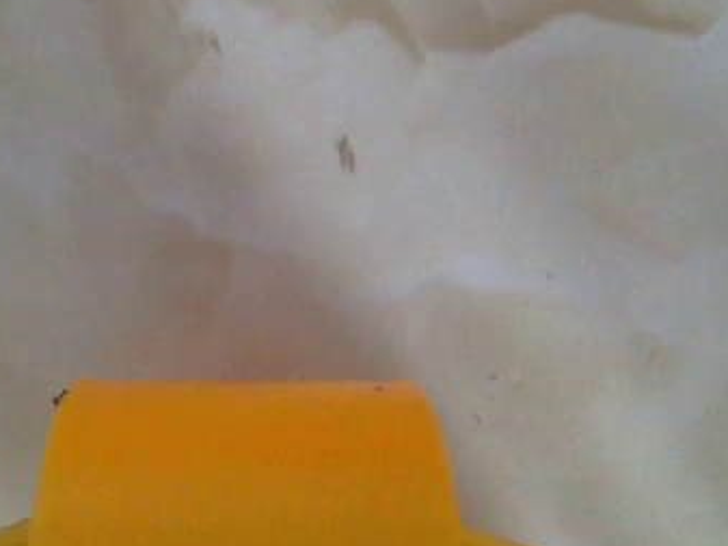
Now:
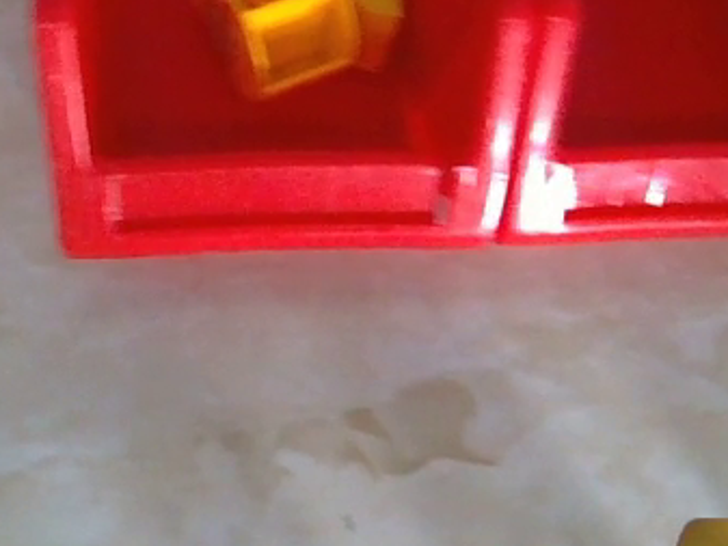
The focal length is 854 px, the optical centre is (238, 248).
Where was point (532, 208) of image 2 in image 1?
out of view
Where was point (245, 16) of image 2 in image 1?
out of view
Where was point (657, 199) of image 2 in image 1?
out of view
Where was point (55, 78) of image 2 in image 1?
out of view
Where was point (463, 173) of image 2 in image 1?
out of view
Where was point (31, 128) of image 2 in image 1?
out of view
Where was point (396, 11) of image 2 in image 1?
out of view
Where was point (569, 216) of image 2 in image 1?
out of view
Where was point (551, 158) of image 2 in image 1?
out of view
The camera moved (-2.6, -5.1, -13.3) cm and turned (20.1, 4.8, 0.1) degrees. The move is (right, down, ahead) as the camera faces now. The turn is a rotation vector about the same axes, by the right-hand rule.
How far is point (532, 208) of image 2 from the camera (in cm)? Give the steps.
Match in image 1: out of view, so can't triangulate
Depth by eye ≈ 23.2 cm
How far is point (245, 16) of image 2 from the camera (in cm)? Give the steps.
Match in image 1: out of view, so can't triangulate
Depth by eye ≈ 24.2 cm
